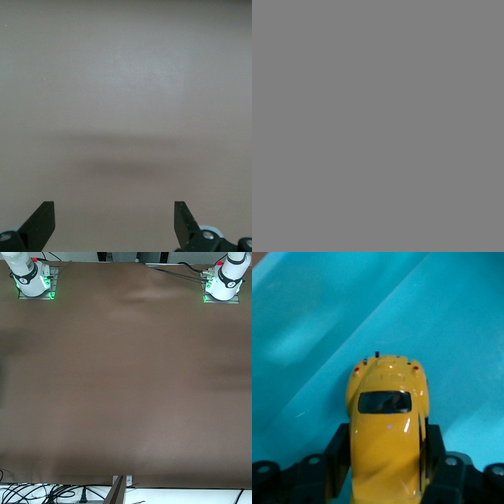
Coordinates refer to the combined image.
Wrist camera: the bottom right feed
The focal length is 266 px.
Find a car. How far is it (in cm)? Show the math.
Location: (386, 431)
Edges: (348, 430), (427, 427)
Size in the image = √((427 - 348)² + (430 - 427)²) = 79 px
True size ≈ 4.0 cm
Depth = focal length × true size / size in the image = 266 × 4.0 / 79 = 13.5 cm
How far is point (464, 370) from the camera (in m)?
0.172
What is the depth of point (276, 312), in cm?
9.4
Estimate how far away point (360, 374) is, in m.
0.148
